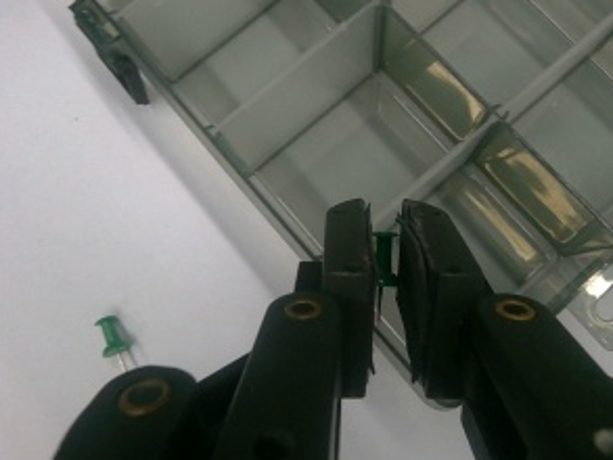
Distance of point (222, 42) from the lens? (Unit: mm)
Looks like 177 millimeters.

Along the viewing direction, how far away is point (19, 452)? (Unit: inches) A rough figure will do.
7 inches from the camera.

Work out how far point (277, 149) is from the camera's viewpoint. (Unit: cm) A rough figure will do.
It's 17 centimeters away.

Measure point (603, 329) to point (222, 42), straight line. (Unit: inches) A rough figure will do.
About 6 inches, straight-line.

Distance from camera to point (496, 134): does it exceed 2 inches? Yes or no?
yes

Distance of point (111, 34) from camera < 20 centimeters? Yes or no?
yes

